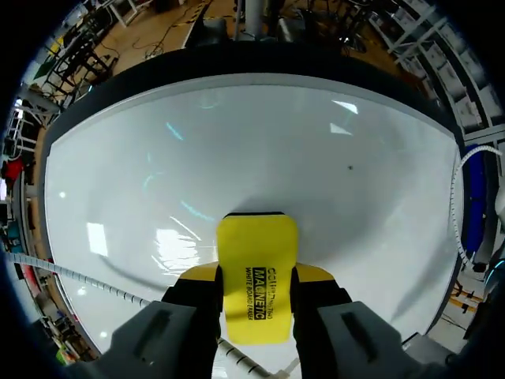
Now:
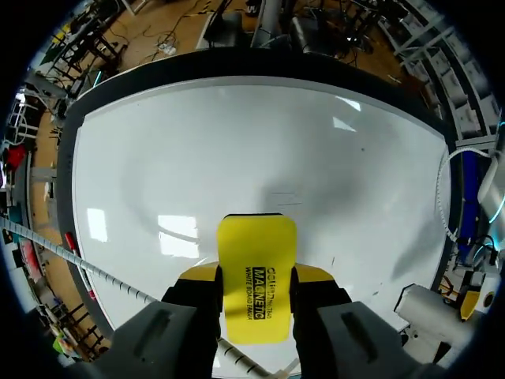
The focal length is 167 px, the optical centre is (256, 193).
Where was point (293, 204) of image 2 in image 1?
hidden
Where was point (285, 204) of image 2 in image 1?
hidden
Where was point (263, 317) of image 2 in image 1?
moved
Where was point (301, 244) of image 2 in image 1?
hidden
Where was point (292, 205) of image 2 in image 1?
hidden
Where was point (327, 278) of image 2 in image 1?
on the gripper
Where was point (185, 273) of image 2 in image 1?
on the gripper
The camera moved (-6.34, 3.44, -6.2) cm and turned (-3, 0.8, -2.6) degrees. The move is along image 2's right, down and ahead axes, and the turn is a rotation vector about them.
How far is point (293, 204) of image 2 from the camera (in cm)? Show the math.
Same point in image 1: hidden, so can't triangulate
Depth by eye ≈ 18.6 cm
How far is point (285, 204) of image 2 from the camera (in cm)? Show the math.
Same point in image 1: hidden, so can't triangulate
Depth by eye ≈ 18.6 cm
